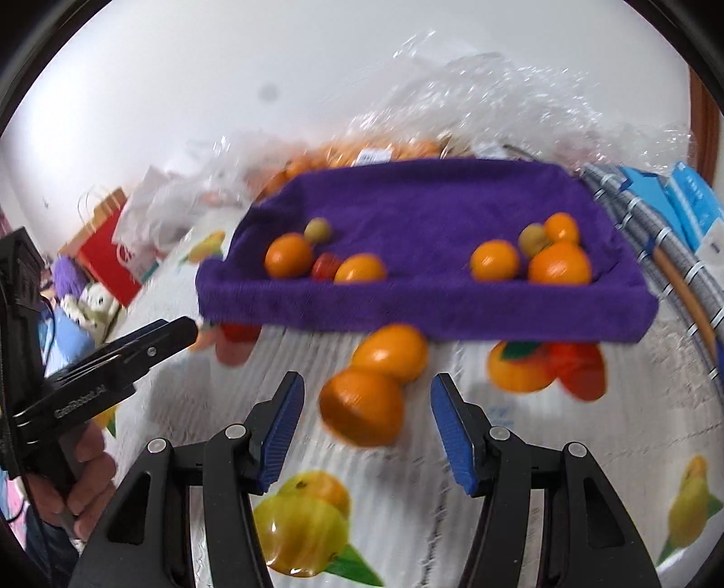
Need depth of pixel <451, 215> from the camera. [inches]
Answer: 9.8
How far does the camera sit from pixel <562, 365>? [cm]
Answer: 13.6
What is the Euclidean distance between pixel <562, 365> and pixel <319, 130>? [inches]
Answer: 19.3
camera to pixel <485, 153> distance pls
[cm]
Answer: 27.9
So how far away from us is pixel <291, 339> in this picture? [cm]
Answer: 19.5
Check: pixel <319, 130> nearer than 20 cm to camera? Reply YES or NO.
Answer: NO.
